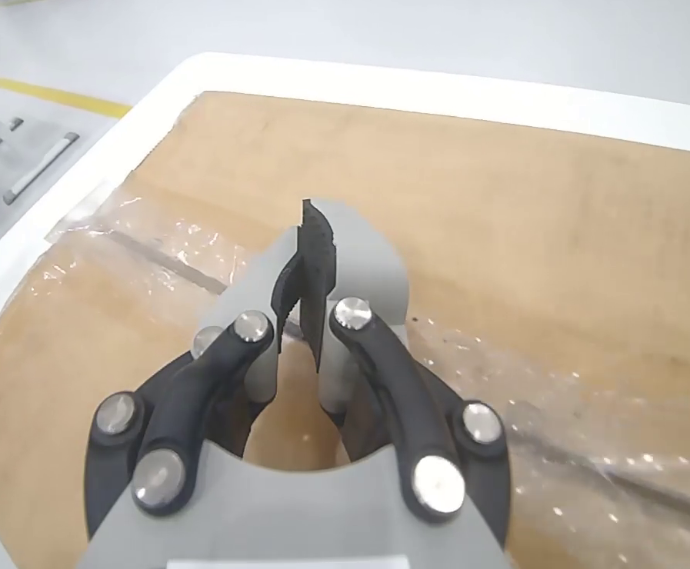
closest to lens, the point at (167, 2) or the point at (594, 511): The point at (594, 511)
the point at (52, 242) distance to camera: 7 inches
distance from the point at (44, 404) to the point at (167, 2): 129 inches
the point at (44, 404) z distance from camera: 6 inches
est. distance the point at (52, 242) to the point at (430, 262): 8 inches
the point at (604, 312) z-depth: 4 inches
